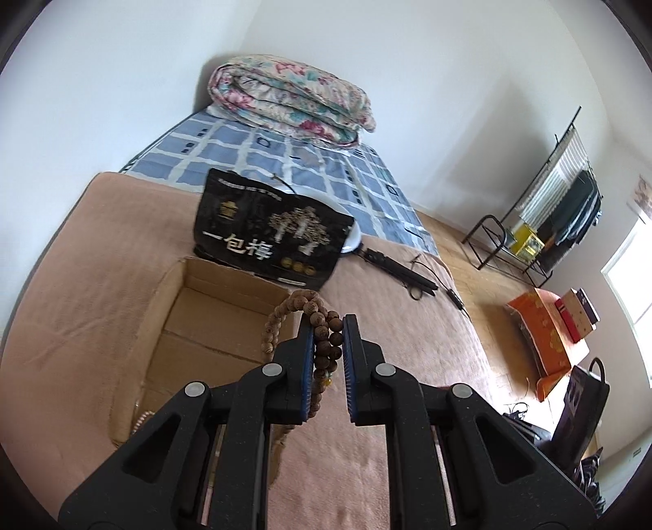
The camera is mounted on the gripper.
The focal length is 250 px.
Relative to the camera, is the spot at pixel (305, 238) nearer than the spot at pixel (378, 102)?
A: Yes
B: No
=> A
Now find how far the spot at pixel (305, 238) is from the spot at pixel (318, 213).
A: 1.1 cm
B: 2.3 cm
C: 4.6 cm
=> C
Compute the depth difference, the spot at pixel (199, 79) minus the spot at pixel (125, 166).
A: 91.9 cm
B: 25.3 cm
C: 48.2 cm
D: 175.2 cm
=> B
How far away does the spot at pixel (201, 256) sit from the point where this was shot?
A: 61.3 cm
B: 38.1 cm
=> B
Depth to the spot at pixel (318, 213), please.
A: 37.1 cm
B: 78.9 cm
=> A
how far is the spot at pixel (201, 256) from the spot at pixel (112, 302) in real life
A: 7.9 cm
B: 1.7 cm
C: 17.1 cm
D: 3.7 cm
=> C
